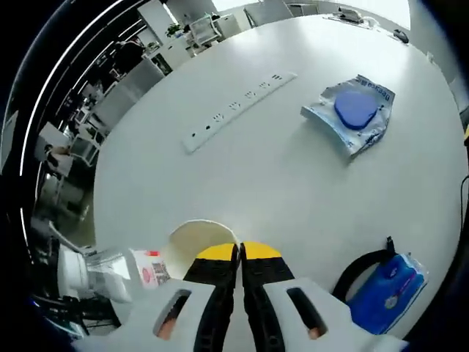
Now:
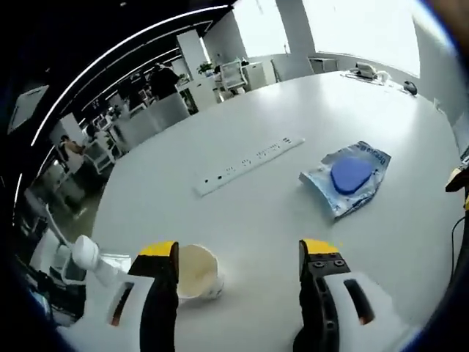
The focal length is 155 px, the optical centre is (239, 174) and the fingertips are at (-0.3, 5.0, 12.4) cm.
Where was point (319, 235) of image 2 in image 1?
[336, 176]
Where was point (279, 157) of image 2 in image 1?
[271, 95]
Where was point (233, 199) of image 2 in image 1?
[228, 148]
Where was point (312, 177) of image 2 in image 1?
[316, 112]
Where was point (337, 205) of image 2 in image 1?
[350, 141]
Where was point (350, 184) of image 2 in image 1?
[358, 119]
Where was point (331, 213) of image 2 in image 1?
[346, 150]
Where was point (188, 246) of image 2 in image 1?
[190, 222]
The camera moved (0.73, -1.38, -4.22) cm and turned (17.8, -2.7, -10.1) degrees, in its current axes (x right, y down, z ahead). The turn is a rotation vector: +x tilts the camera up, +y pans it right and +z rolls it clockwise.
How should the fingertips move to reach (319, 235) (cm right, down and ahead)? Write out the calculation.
In image 1: (336, 176)
Lens distortion: large, but it mostly cancels out here
With the camera's turn undone = (336, 176) rotated by (-17.8, 2.7, 10.1) degrees = (348, 247)
Parallax in x = 348 - 319 = 29 px
Pixels from centre = 348 - 239 = 109 px
Depth = (focal length * move right - pixels from centre * move ahead) / parallax = (155 * 0.73 - 109 * (-4.22)) / 29 = (113.15 - (-459.98)) / 29 = 573.13 / 29 = 19.8 cm
Right of the camera: about 12.1 cm
Down from the camera: about 9.2 cm
From the fingertips = (right, down, depth) - fingertips = (12.1, 9.2, 19.8) - (-0.3, 5.0, 12.4) = (12.4, 4.2, 7.4) cm
Between the fingers? no
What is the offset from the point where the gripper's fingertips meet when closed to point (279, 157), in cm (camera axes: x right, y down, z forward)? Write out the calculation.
In image 1: (271, 95)
Lens distortion: too large to triangulate
Depth by eye: about 35.5 cm
Right of the camera: about 9.5 cm
Down from the camera: about -4.0 cm
From the fingertips = (right, down, depth) - fingertips = (9.5, -4.0, 35.5) - (-0.3, 5.0, 12.4) = (9.8, -9.0, 23.1) cm
Between the fingers? no
